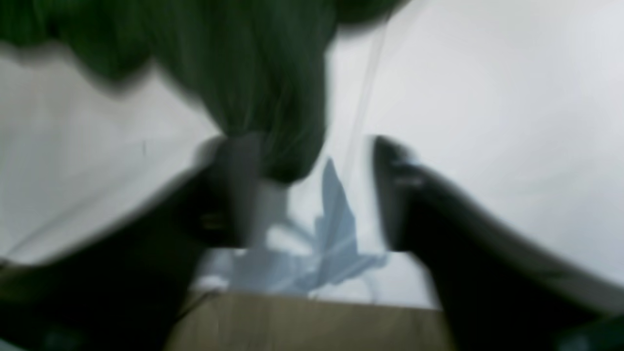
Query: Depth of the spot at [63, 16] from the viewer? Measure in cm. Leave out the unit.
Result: 13.7
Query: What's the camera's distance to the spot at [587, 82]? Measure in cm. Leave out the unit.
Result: 19.5
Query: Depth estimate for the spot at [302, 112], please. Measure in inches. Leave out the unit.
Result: 6.3
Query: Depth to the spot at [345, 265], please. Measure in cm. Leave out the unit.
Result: 21.7
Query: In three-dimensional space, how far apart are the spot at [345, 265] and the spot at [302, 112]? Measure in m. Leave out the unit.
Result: 0.129
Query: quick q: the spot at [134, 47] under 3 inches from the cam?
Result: no
